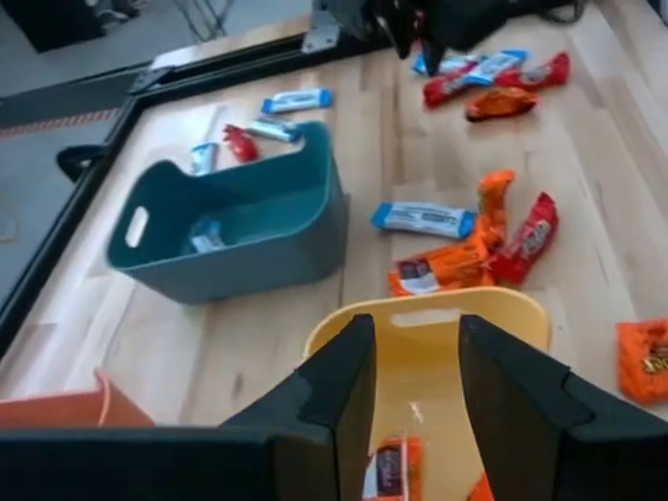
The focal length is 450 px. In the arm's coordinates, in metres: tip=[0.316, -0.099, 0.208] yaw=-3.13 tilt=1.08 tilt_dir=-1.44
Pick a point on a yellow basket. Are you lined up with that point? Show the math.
Yellow basket: at (420, 408)
Spot straight below the gripper: below the image
Error right in the image: about -0.025 m
Error up in the image: about 0.066 m
Image right, in the arm's axes = (cos(yaw), sin(yaw)) = (cos(-3.13), sin(-3.13)) = (-1.000, -0.012)
Image up, in the arm's axes = (-sin(yaw), cos(yaw)) = (0.012, -1.000)
Move = error right * image right + error up * image up = -0.025 * (-1.000, -0.012) + 0.066 * (0.012, -1.000) = (0.026, -0.066) m
New position = tip + move = (0.316, -0.099) + (0.026, -0.066) = (0.342, -0.165) m
Distance to move = sqrt(0.026^2 + (-0.066)^2) = 0.071 m
Lined up (within 0.02 m)? 0.071 >= 0.02, so no
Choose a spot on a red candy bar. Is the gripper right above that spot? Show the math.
Red candy bar: at (510, 263)
Spot straight below the gripper: below the image
Error right in the image: about 0.052 m
Error up in the image: about 0.164 m
Image right, in the arm's axes = (cos(yaw), sin(yaw)) = (cos(-3.13), sin(-3.13)) = (-1.000, -0.012)
Image up, in the arm's axes = (-sin(yaw), cos(yaw)) = (0.012, -1.000)
Move = error right * image right + error up * image up = 0.052 * (-1.000, -0.012) + 0.164 * (0.012, -1.000) = (-0.050, -0.165) m
New position = tip + move = (0.316, -0.099) + (-0.050, -0.165) = (0.266, -0.264) m
Distance to move = sqrt((-0.050)^2 + (-0.165)^2) = 0.172 m
Lined up (within 0.02 m)? 0.172 >= 0.02, so no
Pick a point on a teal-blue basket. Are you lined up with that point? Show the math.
Teal-blue basket: at (272, 201)
Spot straight below the gripper: below the image
Error right in the image: about -0.169 m
Error up in the image: about 0.299 m
Image right, in the arm's axes = (cos(yaw), sin(yaw)) = (cos(-3.13), sin(-3.13)) = (-1.000, -0.012)
Image up, in the arm's axes = (-sin(yaw), cos(yaw)) = (0.012, -1.000)
Move = error right * image right + error up * image up = -0.169 * (-1.000, -0.012) + 0.299 * (0.012, -1.000) = (0.173, -0.297) m
New position = tip + move = (0.316, -0.099) + (0.173, -0.297) = (0.489, -0.396) m
Distance to move = sqrt(0.173^2 + (-0.297)^2) = 0.344 m
Lined up (within 0.02 m)? 0.344 >= 0.02, so no
